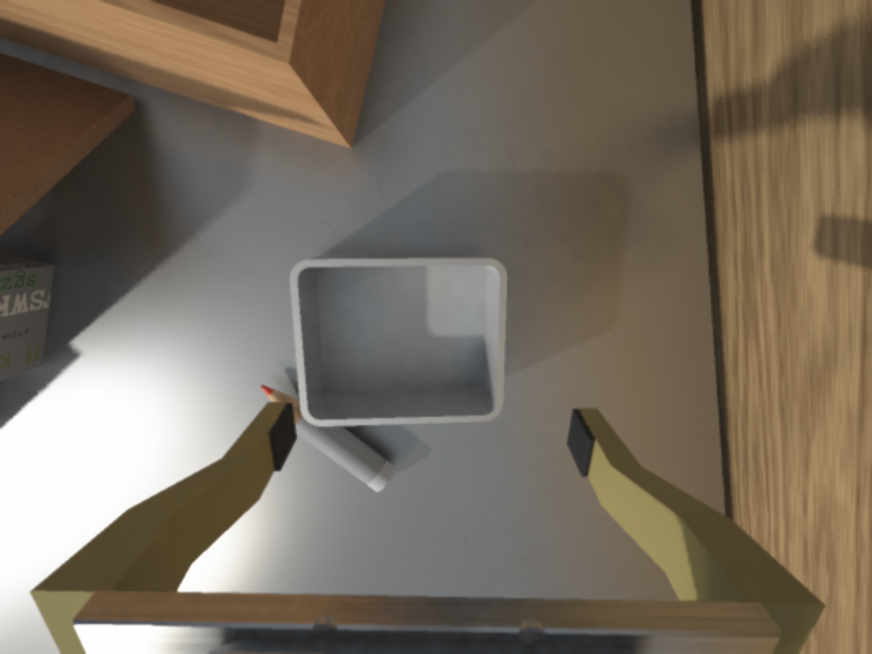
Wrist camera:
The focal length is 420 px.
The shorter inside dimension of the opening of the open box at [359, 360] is 77 millimeters.
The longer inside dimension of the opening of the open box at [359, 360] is 96 millimeters.
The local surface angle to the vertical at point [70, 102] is 44°.
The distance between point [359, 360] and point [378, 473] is 69 millimeters.
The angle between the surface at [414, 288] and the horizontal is 0°.
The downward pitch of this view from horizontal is 77°.
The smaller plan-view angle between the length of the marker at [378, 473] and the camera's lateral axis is 42°.
